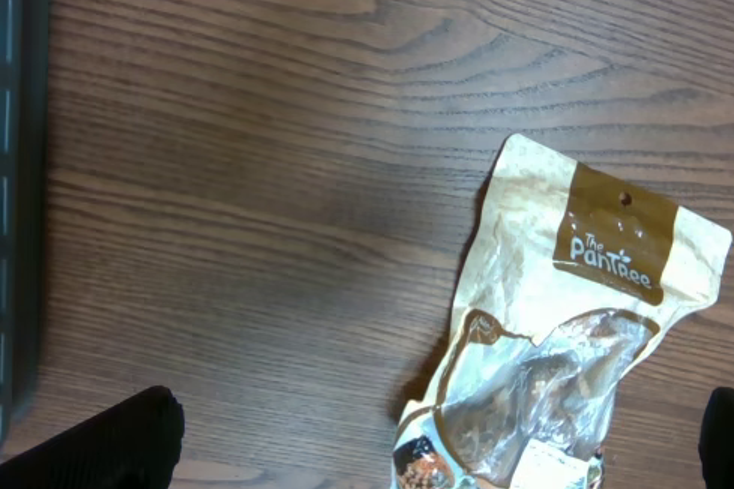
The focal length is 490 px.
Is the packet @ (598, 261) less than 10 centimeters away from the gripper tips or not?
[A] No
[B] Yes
A
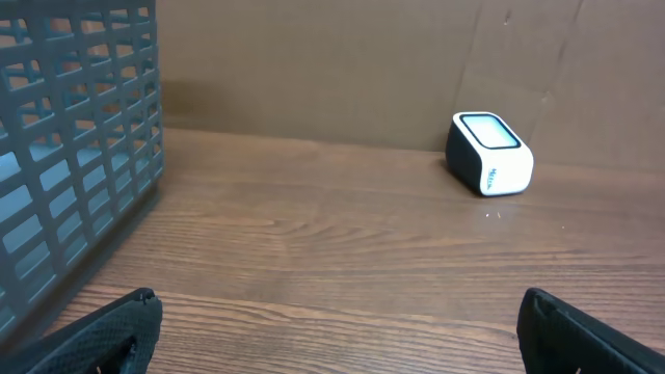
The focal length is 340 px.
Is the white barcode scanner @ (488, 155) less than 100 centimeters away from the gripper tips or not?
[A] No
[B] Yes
B
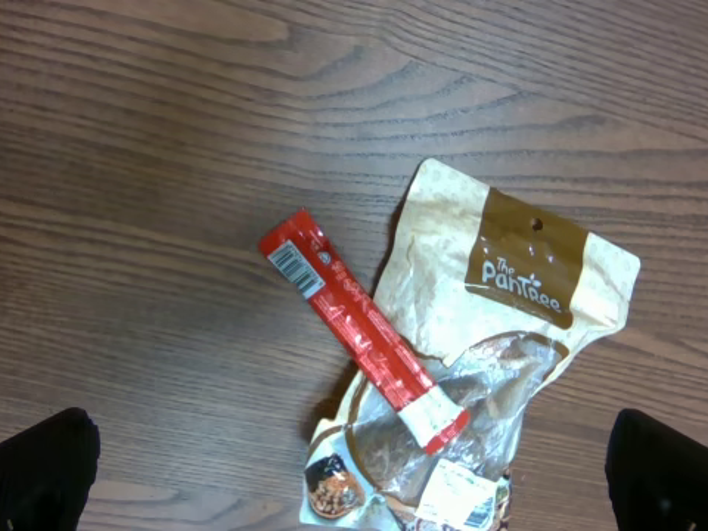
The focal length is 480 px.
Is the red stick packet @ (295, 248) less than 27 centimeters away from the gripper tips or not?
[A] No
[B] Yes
B
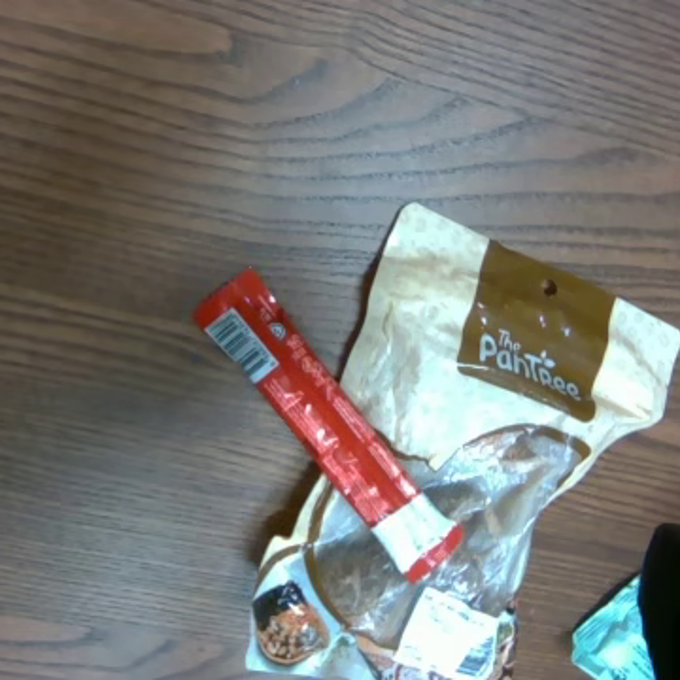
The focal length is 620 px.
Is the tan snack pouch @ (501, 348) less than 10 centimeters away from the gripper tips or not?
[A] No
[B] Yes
A
